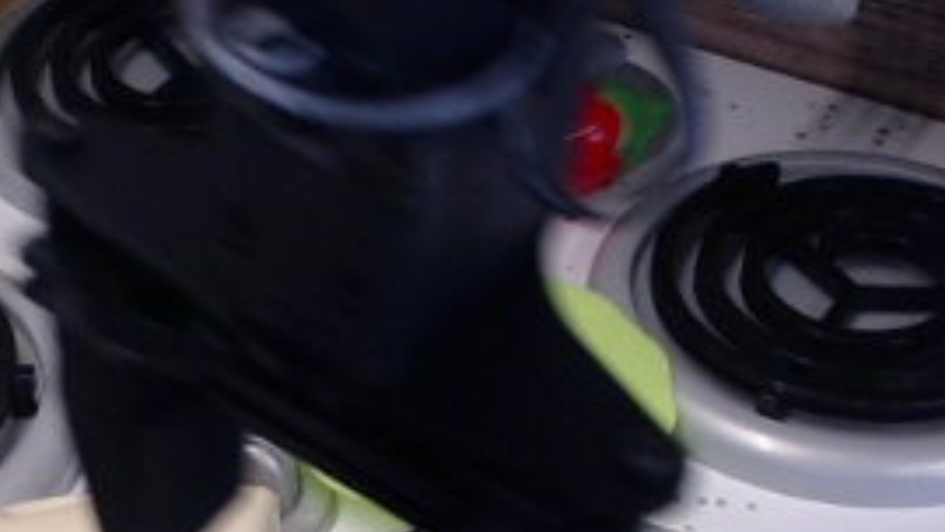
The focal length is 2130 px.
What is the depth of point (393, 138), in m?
0.23
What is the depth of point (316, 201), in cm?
24.6
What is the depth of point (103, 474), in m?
0.31
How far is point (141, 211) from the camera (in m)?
0.28
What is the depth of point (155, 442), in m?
0.31
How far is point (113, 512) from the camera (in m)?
0.31
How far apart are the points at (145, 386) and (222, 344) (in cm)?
1.2
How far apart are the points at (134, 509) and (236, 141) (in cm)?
7.7
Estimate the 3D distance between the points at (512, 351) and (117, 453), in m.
0.06
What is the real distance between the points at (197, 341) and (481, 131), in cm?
7.0
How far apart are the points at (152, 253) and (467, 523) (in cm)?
5.4
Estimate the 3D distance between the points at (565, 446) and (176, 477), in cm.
7.9
